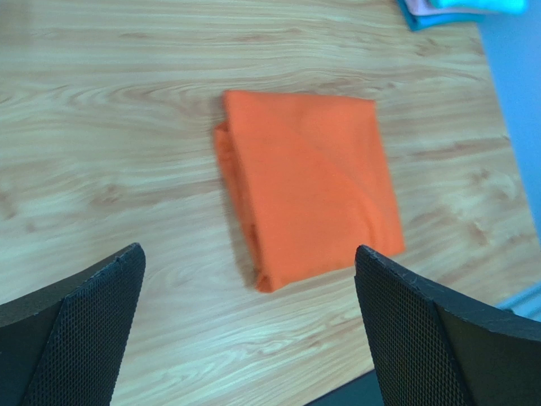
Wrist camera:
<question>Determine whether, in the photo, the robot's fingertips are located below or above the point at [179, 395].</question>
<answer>above</answer>
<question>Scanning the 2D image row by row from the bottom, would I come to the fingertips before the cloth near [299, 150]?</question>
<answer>yes</answer>
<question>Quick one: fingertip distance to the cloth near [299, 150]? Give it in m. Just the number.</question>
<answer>0.298</answer>
